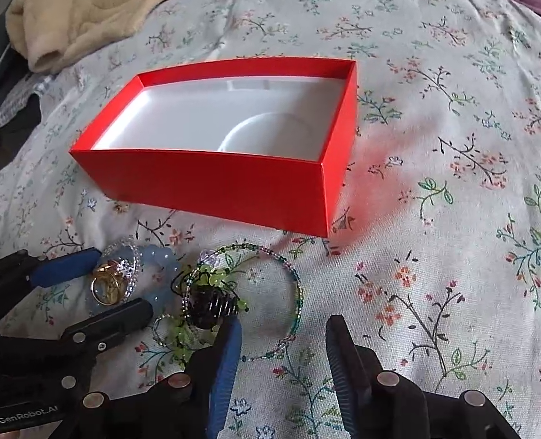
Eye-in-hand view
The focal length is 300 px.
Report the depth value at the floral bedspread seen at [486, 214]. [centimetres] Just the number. 13.5
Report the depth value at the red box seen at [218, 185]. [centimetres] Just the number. 14.7
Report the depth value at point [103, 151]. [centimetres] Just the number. 15.7
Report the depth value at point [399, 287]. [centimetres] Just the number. 12.7
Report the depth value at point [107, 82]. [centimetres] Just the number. 35.8
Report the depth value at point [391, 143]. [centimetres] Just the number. 18.0
